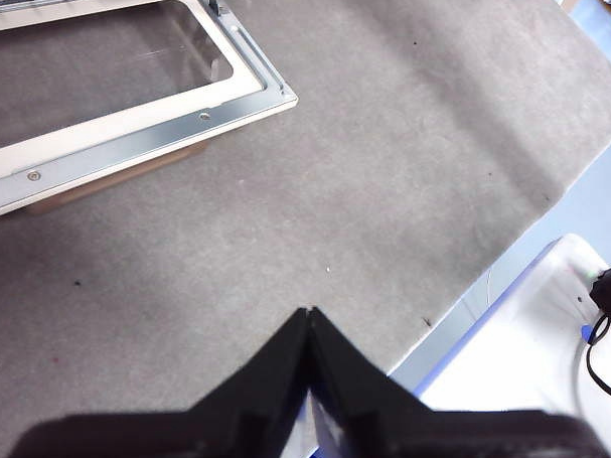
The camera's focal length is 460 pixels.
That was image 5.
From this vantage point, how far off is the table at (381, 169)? 45.0 centimetres
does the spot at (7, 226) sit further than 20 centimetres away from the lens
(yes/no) Yes
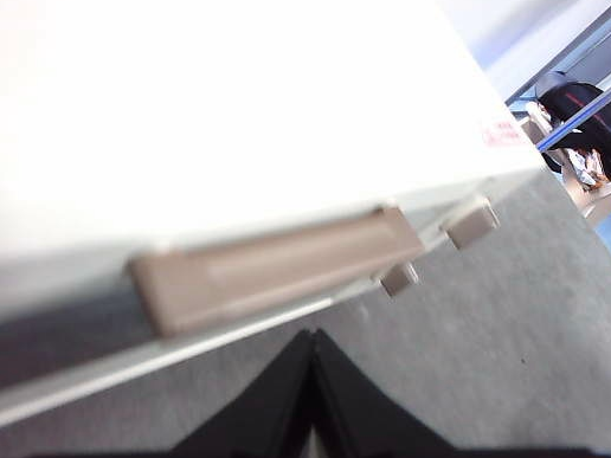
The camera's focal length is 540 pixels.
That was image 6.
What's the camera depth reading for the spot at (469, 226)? 34.6 centimetres
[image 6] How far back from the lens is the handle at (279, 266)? 19.6 centimetres
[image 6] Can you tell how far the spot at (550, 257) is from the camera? 72.0 centimetres
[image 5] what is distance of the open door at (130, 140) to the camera 31.1 centimetres
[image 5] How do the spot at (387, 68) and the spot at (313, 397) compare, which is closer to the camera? The spot at (313, 397)
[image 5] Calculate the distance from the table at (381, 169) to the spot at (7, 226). 31.4 centimetres
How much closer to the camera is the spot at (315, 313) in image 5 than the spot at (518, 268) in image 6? 53.4 centimetres
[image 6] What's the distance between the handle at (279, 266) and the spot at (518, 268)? 53.9 centimetres
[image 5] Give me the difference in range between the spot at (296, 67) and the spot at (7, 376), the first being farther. 19.9 centimetres
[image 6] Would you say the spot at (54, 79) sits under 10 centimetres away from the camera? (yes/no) No
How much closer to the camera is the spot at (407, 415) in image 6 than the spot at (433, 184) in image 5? 38.2 centimetres
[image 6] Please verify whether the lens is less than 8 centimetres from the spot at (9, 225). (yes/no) No
